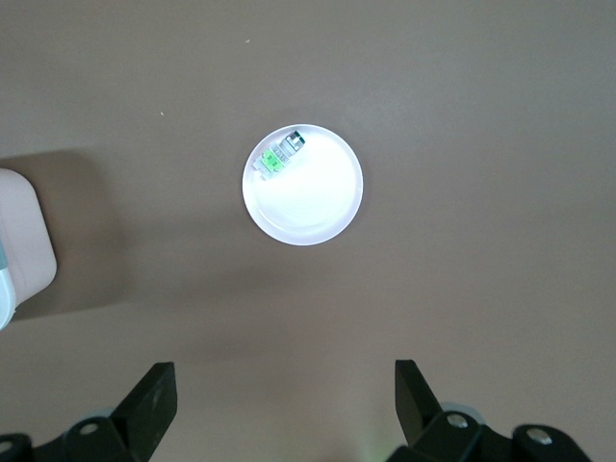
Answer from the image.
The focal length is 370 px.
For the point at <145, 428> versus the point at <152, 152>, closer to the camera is the point at <145, 428>.
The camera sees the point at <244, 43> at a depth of 21.4in.
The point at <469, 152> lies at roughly 22.9in from the camera.
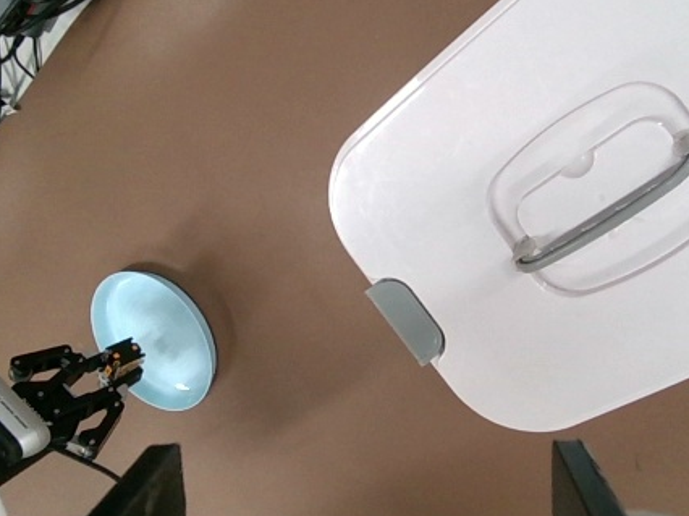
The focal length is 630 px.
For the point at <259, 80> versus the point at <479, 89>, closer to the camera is the point at <479, 89>.
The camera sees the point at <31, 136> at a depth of 31.7in.
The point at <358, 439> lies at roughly 27.5in from the camera.
